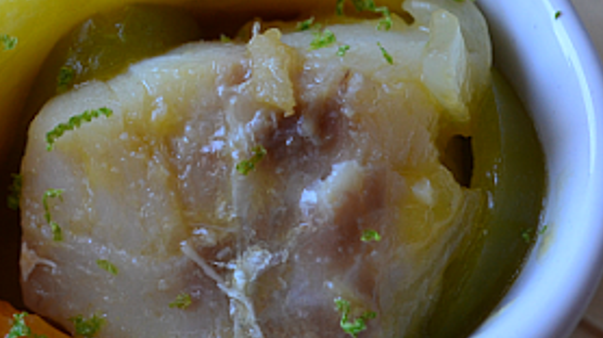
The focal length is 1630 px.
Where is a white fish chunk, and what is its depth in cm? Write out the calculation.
Location: (257, 204)
Opposite edges: (35, 308), (486, 87)
Span in the image = sqrt((486 - 35)**2 + (308 - 87)**2) = 502 px
Physical span ~ 4.6 cm
Depth = focal length * physical span / span in the image = 1630 * 4.6 / 502 = 14.9 cm
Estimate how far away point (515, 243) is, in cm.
15.1
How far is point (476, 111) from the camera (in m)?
0.153
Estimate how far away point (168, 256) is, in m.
0.148
